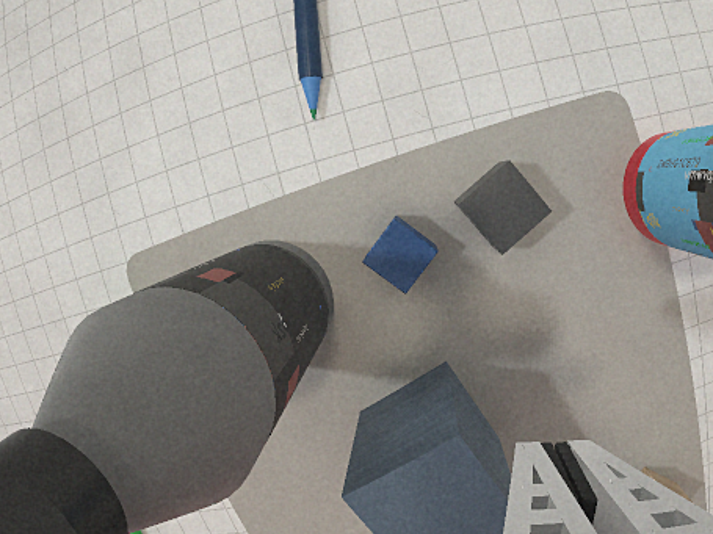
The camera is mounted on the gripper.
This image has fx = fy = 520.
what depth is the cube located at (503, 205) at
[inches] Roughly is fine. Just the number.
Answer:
8
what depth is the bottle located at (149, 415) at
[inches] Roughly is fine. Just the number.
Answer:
4
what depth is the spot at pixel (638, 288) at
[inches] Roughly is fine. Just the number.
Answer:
9
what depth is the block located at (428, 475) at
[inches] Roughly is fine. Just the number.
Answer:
7
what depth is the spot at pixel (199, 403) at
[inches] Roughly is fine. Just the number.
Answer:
4
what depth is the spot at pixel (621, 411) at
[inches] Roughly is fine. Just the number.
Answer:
9
